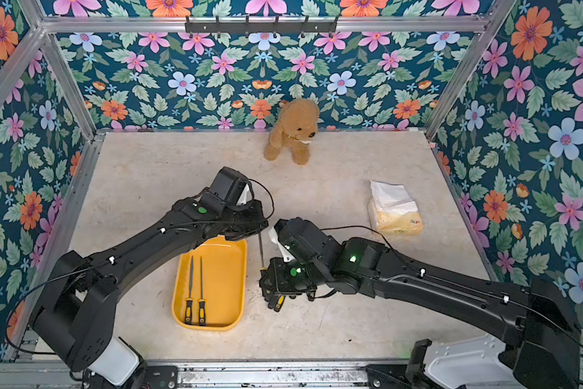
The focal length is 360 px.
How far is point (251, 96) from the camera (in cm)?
116.5
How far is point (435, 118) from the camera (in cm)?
119.8
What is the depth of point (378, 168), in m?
1.14
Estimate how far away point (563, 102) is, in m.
0.76
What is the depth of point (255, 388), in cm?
75.9
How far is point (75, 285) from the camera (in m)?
0.48
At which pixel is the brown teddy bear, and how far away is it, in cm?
(295, 128), 101.8 cm
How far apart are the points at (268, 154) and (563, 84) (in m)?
0.73
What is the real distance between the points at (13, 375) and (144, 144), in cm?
70.0
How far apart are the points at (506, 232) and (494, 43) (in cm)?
50.7
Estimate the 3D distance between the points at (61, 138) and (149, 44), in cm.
40.6
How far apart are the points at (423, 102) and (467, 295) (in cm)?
87.0
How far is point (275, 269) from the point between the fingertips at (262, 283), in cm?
10.9
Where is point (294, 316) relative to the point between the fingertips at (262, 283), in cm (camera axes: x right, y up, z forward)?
8.0, -10.8, 8.8
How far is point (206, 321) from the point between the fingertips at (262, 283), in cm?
18.3
